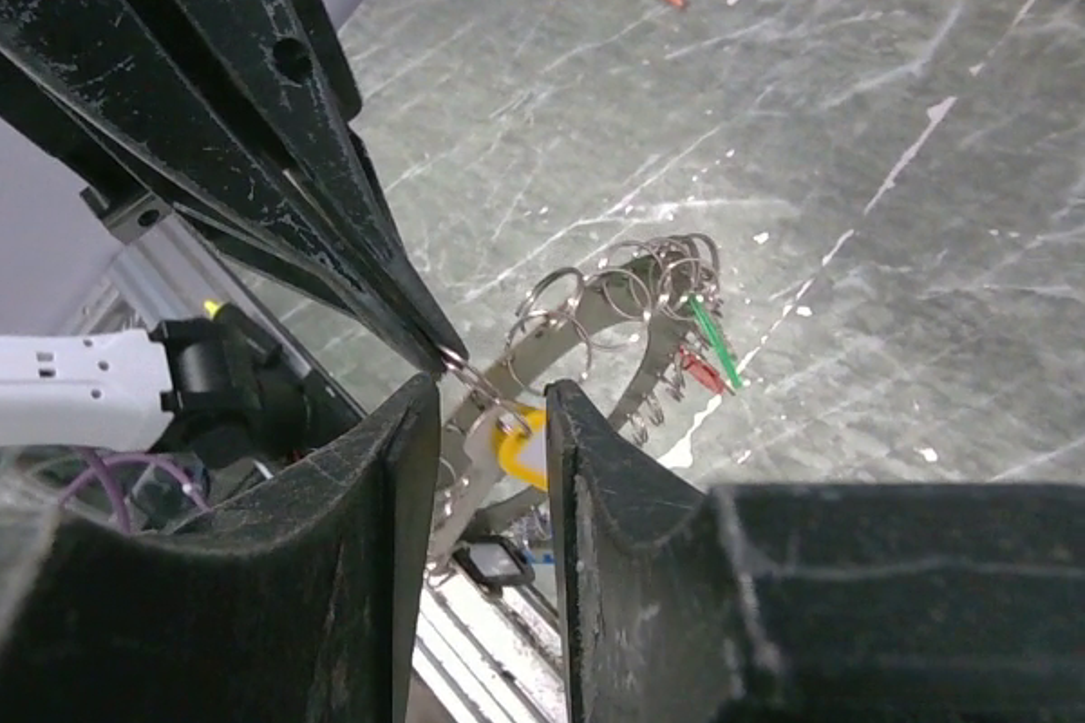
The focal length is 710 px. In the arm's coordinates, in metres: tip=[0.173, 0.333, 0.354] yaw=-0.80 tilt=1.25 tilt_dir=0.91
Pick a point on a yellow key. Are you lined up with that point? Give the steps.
Yellow key: at (519, 447)
Spot straight below the gripper: (715, 497)
Gap right in the picture ≈ -0.013 m
Gap up in the picture ≈ -0.007 m (measured parallel to the ground, though from here the point appears above the landing spot)
Picture right, in the arm's axes = (cos(yaw), sin(yaw)) = (cos(-0.80), sin(-0.80)) = (0.697, -0.717)
Picture up, in the arm's axes = (-sin(yaw), cos(yaw)) = (0.717, 0.697)
Move = gap right × picture right + gap up × picture up = -0.013 × (0.697, -0.717) + (-0.007) × (0.717, 0.697) = (-0.014, 0.004) m
Target = tip + move = (0.173, 0.333) + (-0.014, 0.004) = (0.159, 0.337) m
Distance to move = √((-0.014)² + 0.004²) = 0.015 m
Lined up (within 0.02 m)? 0.015 < 0.02, so yes
